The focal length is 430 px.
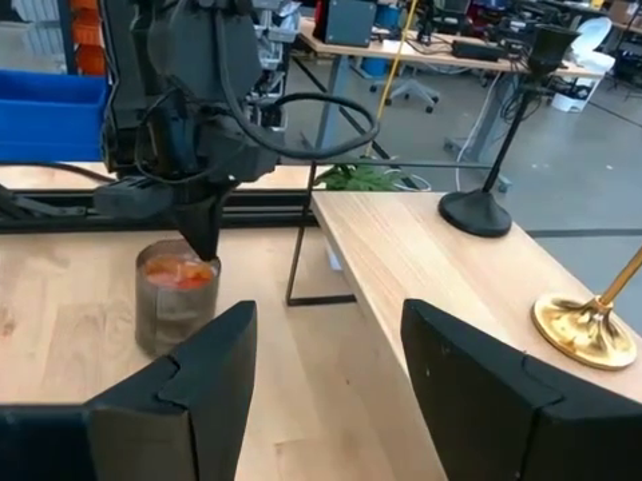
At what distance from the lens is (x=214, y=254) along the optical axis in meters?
0.40

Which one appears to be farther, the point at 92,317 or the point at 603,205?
the point at 603,205

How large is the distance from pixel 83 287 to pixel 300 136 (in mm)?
2621

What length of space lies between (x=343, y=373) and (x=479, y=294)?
166mm

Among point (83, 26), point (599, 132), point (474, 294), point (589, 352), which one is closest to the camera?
point (589, 352)

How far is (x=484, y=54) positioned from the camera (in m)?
2.36

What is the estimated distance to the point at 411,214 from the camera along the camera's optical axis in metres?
0.42

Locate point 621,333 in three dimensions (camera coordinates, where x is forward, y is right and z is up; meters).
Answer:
(0.319, 0.210, -0.065)

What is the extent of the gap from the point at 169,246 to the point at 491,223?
0.983 ft

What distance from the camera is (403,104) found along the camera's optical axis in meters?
4.00

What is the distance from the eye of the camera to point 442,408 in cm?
8.5

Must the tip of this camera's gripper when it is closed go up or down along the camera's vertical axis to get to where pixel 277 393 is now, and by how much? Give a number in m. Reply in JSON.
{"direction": "down", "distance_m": 0.123}

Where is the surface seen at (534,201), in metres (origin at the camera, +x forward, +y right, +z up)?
(2.881, 1.362, 0.254)

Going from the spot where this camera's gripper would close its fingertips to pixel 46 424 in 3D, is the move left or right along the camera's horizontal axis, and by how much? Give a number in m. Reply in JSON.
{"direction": "left", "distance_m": 0.024}

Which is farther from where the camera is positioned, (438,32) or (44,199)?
(438,32)

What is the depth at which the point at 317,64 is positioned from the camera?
14.946 feet

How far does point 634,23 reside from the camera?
5.33 meters

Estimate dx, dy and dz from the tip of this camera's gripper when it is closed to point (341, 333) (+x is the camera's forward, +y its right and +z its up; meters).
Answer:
(0.366, 0.020, -0.083)

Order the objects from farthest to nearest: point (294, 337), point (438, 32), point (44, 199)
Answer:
1. point (438, 32)
2. point (44, 199)
3. point (294, 337)

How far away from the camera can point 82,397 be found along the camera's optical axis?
0.35 metres

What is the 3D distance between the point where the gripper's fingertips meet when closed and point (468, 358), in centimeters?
4.1

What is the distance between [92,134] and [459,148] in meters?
2.51

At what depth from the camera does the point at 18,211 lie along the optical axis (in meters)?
0.48

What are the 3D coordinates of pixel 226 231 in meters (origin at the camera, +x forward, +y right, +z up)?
(0.582, -0.130, 0.012)

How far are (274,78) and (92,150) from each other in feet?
3.06

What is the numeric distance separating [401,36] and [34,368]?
2.41 metres
